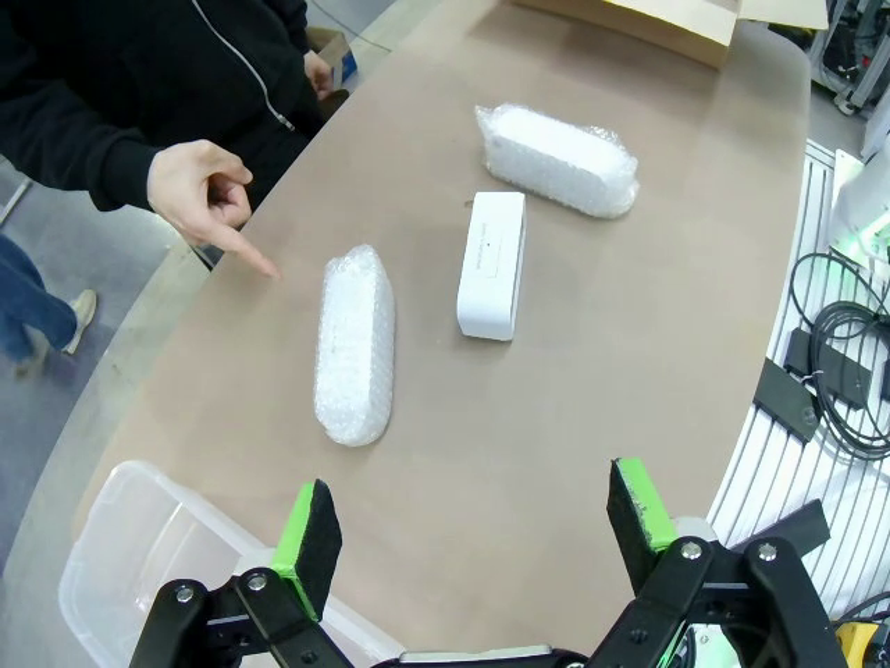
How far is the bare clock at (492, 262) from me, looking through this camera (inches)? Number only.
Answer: 17.2
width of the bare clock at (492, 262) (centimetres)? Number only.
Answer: 5.2
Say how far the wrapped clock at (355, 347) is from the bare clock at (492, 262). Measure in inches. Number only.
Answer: 5.5
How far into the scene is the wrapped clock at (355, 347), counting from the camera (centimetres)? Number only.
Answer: 41.7
